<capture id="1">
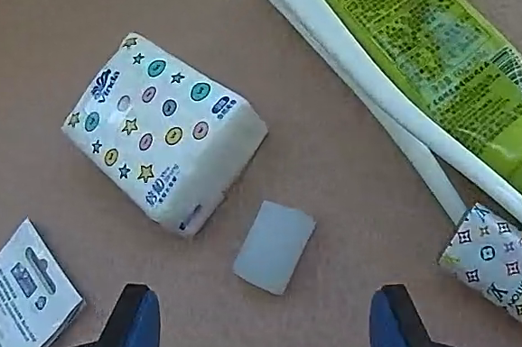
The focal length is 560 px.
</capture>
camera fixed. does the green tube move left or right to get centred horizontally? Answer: Left
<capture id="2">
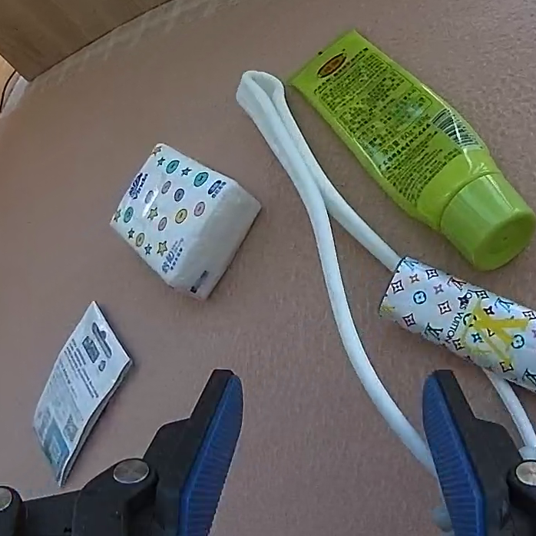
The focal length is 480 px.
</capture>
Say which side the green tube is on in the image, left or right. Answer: Right
